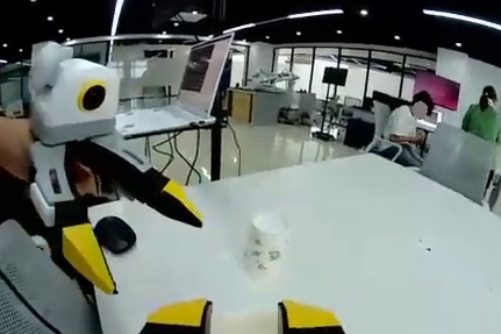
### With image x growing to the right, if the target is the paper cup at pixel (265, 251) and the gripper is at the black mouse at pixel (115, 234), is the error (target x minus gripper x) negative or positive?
positive

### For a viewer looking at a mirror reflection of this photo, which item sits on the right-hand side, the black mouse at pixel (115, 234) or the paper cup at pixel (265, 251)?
the black mouse

